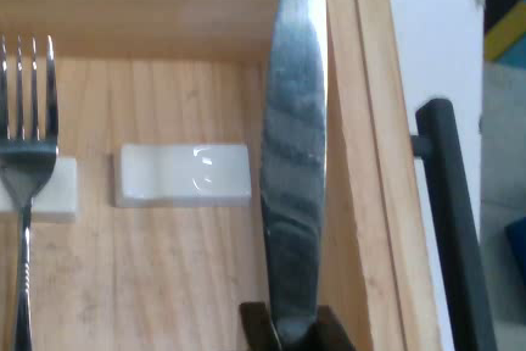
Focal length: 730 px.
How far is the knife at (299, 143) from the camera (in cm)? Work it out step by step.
True size ≈ 1.4 cm
Opposite edges: (262, 142), (326, 144)
Size in pixels = √((326 − 262)² + (144 − 142)²) = 64 px
Distance from the camera = focal length × true size / size in pixels = 730 × 1.4 / 64 = 16.0 cm
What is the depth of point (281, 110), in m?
0.161
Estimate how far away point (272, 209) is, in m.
0.166
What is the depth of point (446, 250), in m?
0.420
